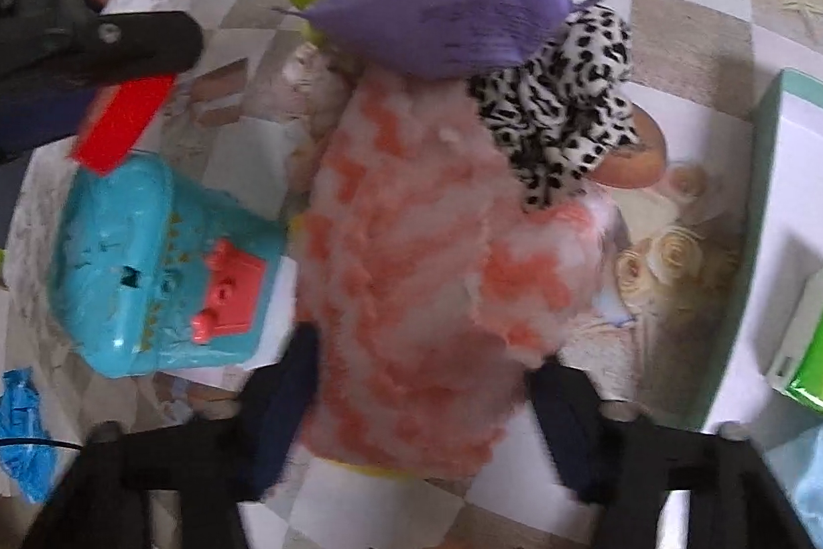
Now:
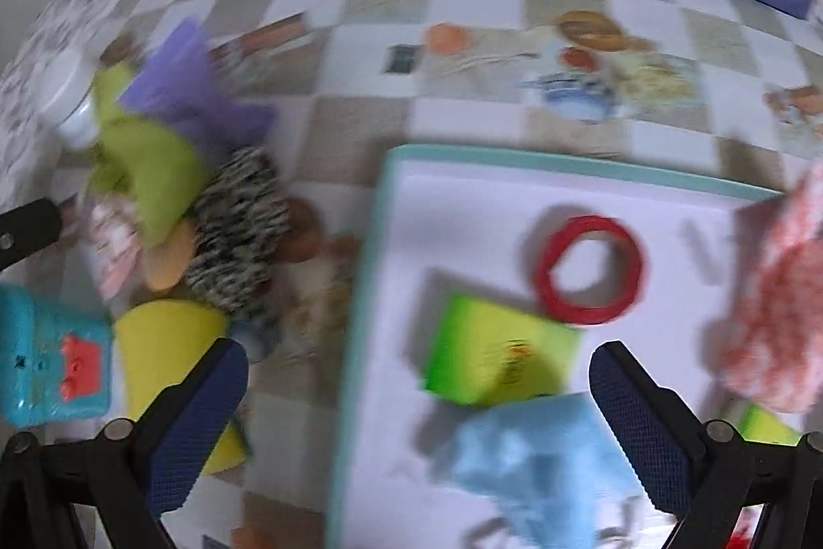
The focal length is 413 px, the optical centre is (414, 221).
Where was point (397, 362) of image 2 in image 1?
[742, 348]
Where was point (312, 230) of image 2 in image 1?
[653, 149]
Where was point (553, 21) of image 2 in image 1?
out of view
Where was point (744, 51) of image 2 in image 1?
out of view
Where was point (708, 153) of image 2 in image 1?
out of view
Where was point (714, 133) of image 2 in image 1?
out of view
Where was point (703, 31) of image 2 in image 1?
out of view
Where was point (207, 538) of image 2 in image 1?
out of view
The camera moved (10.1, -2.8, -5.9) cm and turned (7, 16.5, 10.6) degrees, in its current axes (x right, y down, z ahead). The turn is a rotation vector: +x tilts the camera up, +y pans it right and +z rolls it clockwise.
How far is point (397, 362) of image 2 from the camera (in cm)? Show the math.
Match in image 1: (742, 348)
Lens distortion: too large to triangulate
Depth: about 19.5 cm
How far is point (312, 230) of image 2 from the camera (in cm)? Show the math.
Match in image 1: (653, 149)
Lens distortion: too large to triangulate
Depth: about 22.5 cm
